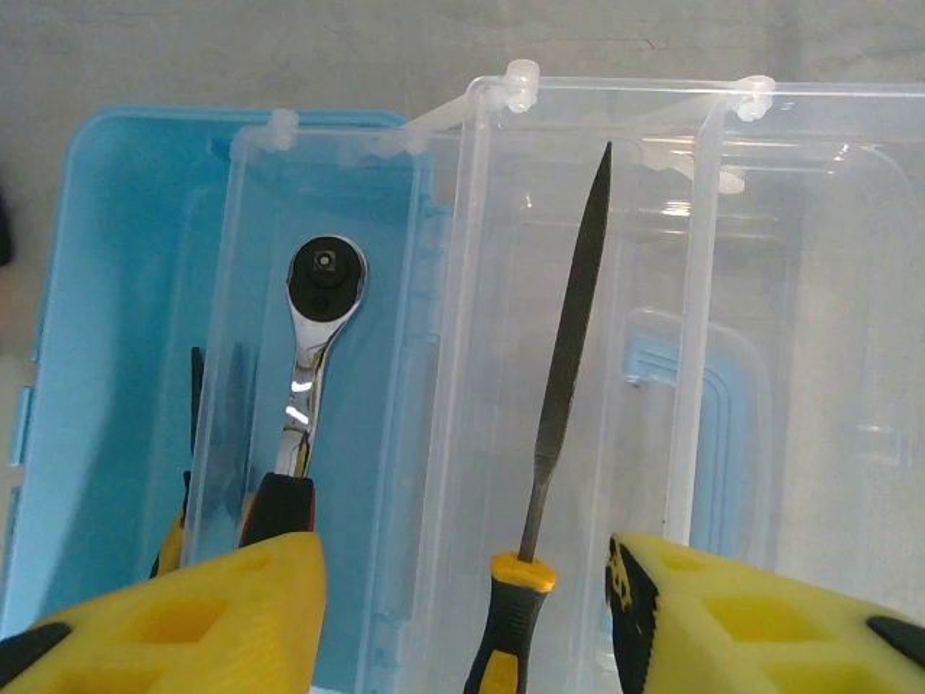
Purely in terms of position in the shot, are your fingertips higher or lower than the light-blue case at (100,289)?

lower

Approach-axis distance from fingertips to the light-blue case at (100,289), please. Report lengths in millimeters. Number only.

167

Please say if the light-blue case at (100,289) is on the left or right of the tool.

left

